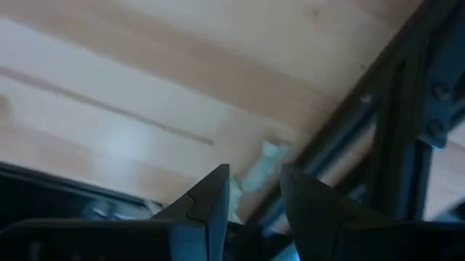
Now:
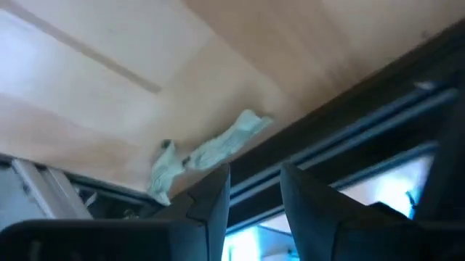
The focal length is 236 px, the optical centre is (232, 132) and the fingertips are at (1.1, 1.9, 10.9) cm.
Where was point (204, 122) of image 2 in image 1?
[243, 156]
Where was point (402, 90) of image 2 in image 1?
[356, 106]
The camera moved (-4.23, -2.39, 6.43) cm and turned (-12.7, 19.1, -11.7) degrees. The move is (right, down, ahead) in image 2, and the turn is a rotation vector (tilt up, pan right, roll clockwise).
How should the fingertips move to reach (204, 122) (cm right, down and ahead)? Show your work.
In image 1: (243, 156)
Lens distortion: small
Corrected for the turn = (243, 156) rotated by (12.7, -19.1, 11.7) degrees = (163, 97)
Disparity in x = 163 - 204 = -41 px
Pixels from centre = 163 - 232 = -69 px
Depth = (focal length · move right - pixels from centre · move ahead) / disparity = (236 · (-4.23) - (-69) · 6.43) / (-41) = (-998.28 - (-443.67)) / (-41) = -554.61 / (-41) = 13.5 cm
Right of the camera = (x - centre x) · depth / focal length = (204 - 232) · 13.5 / 236 = -1.6 cm
Down from the camera = (y - centre y) · depth / focal length = (122 - 132) · 13.5 / 236 = -0.6 cm
Offset = (right, down, depth) - fingertips = (-1.6, -0.6, 13.5) - (1.1, 1.9, 10.9) = (-2.7, -2.5, 2.6) cm
Is that point where the fingertips would close? no
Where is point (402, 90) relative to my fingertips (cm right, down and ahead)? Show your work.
In image 1: (356, 106)
Lens distortion: small
Corrected for the turn = (356, 106) rotated by (12.7, -19.1, 11.7) degrees = (278, 73)
Disparity in x = 278 - 402 = -124 px
Pixels from centre = 278 - 232 = 46 px
Depth = (focal length · move right - pixels from centre · move ahead) / disparity = (236 · (-4.23) - 46 · 6.43) / (-124) = (-998.28 - 295.78) / (-124) = -1294.06 / (-124) = 10.4 cm
Right of the camera = (x - centre x) · depth / focal length = (402 - 232) · 10.4 / 236 = 7.5 cm
Down from the camera = (y - centre y) · depth / focal length = (90 - 132) · 10.4 / 236 = -1.9 cm
Offset = (right, down, depth) - fingertips = (7.5, -1.9, 10.4) - (1.1, 1.9, 10.9) = (6.4, -3.8, -0.5) cm
Is that point where the fingertips would close? no
